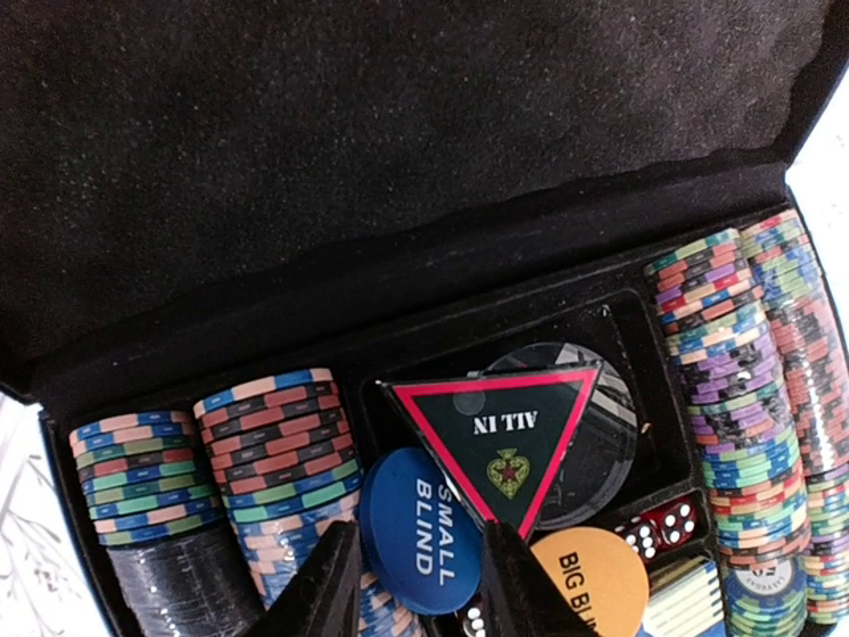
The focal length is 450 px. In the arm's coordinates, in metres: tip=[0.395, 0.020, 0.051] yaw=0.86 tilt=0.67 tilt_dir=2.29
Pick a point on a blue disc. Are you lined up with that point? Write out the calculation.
Blue disc: at (419, 536)
Going straight down, the gripper lands at: (416, 527)
Offset right in the image ≈ 0.001 m
Offset up in the image ≈ -0.002 m
Image right, in the arm's axes = (cos(yaw), sin(yaw)) = (cos(0.86), sin(0.86)) = (0.652, 0.758)
Image up, in the arm's axes = (-sin(yaw), cos(yaw)) = (-0.758, 0.652)
Move = offset right · image right + offset up · image up = 0.001 · (0.652, 0.758) + (-0.002) · (-0.758, 0.652) = (0.002, -0.001) m
New position = tip + move = (0.395, 0.020) + (0.002, -0.001) = (0.397, 0.019) m
Distance to move = √(0.002² + (-0.001)²) = 0.002 m
Lined up (within 0.02 m)? 0.002 < 0.02, so yes
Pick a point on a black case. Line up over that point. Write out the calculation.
Black case: at (373, 191)
Going straight down, the gripper lands at: (416, 527)
Offset right in the image ≈ -0.012 m
Offset up in the image ≈ 0.082 m
Image right, in the arm's axes = (cos(yaw), sin(yaw)) = (cos(0.86), sin(0.86)) = (0.652, 0.758)
Image up, in the arm's axes = (-sin(yaw), cos(yaw)) = (-0.758, 0.652)
Move = offset right · image right + offset up · image up = -0.012 · (0.652, 0.758) + 0.082 · (-0.758, 0.652) = (-0.070, 0.044) m
New position = tip + move = (0.395, 0.020) + (-0.070, 0.044) = (0.325, 0.064) m
Distance to move = √((-0.070)² + 0.044²) = 0.083 m
Lined up before the move (within 0.02 m)? 0.083 ≥ 0.02, so no
